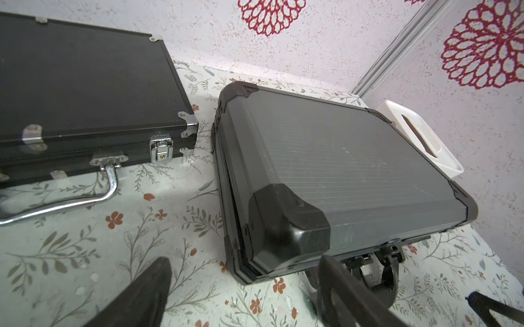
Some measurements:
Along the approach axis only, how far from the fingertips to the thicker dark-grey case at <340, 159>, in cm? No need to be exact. It's 12 cm.
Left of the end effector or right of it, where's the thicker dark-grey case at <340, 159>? Easy: right.
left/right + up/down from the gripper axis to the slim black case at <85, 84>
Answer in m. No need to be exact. The gripper should go 0.18 m to the left and 0.07 m up.
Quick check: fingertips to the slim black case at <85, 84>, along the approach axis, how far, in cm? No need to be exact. 16 cm forward.
